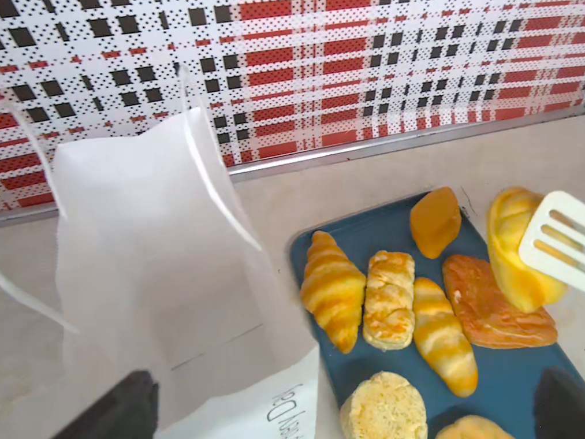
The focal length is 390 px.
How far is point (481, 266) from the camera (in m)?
0.503
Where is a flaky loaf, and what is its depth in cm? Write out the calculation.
Position in the image: (390, 301)
Opposite edges: (364, 300), (413, 301)
Apparent span = sqrt((413 - 364)^2 + (301 - 300)^2) = 49 px
Actual span: about 5.7 cm
Depth = focal length * actual span / apparent span = 390 * 5.7 / 49 = 45.4 cm
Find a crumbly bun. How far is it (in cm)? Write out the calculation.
Position in the image: (384, 428)
Opposite edges: (345, 436), (425, 420)
Apparent span = sqrt((425 - 345)^2 + (436 - 420)^2) = 82 px
Actual span: about 8.0 cm
Depth = focal length * actual span / apparent span = 390 * 8.0 / 82 = 38.0 cm
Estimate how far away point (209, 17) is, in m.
0.492
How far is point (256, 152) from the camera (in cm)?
68.6
